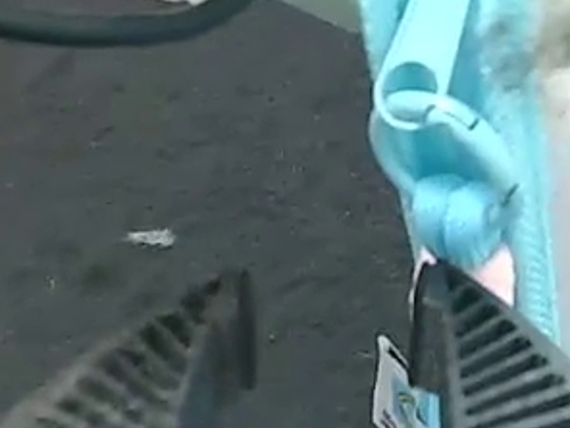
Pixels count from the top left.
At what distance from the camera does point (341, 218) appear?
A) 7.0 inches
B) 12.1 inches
B
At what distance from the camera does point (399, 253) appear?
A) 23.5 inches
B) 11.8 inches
B
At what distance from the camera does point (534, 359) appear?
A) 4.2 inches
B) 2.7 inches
A
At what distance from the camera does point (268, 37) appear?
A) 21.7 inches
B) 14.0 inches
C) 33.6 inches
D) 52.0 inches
B
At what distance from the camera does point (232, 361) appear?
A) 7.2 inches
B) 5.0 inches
B
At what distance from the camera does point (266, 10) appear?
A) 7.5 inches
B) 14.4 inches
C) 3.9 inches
B
